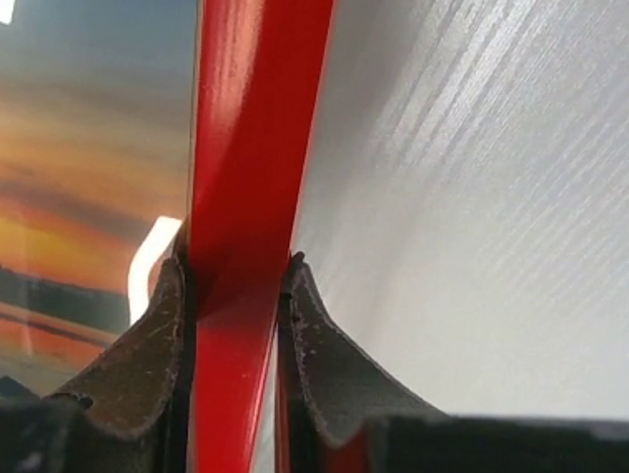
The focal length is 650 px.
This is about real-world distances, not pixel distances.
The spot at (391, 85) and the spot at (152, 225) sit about 7.5 cm from each other.
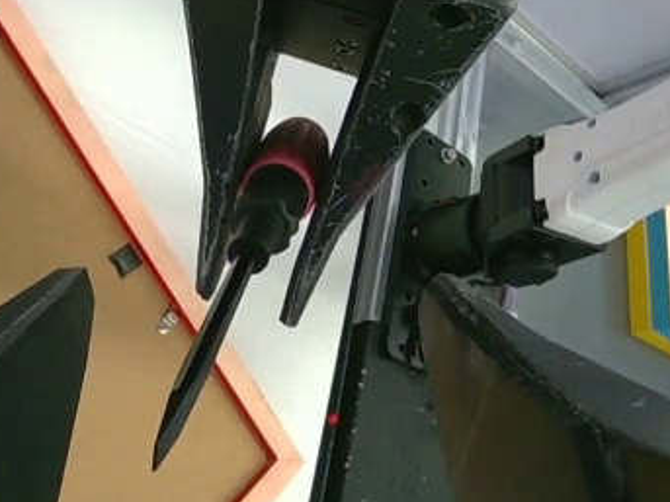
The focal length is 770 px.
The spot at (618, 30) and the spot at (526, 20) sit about 9.1 cm from each other.
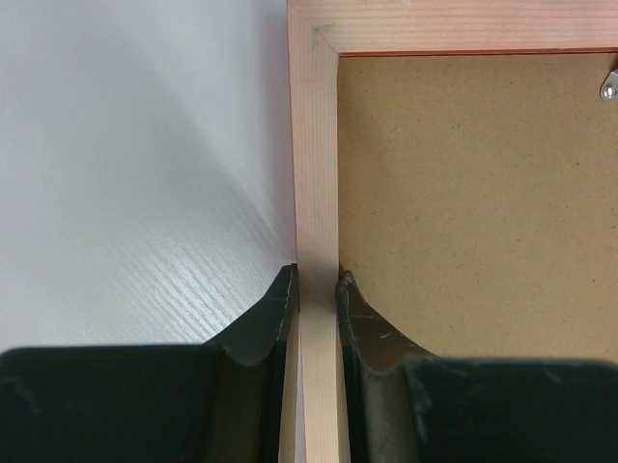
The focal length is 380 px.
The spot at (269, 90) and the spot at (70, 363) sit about 11.4 cm from each other.
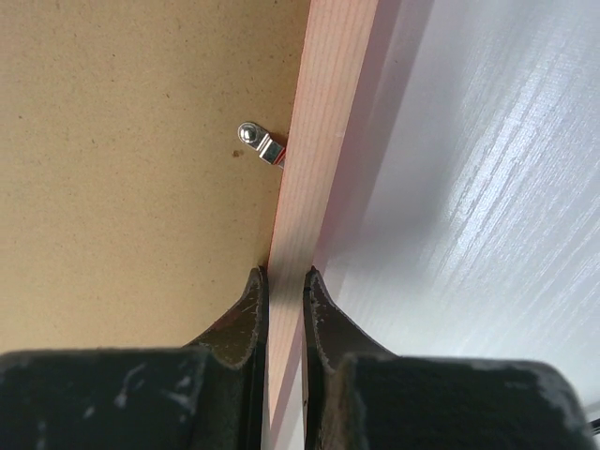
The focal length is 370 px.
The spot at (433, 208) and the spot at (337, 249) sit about 3.8 cm from each other.
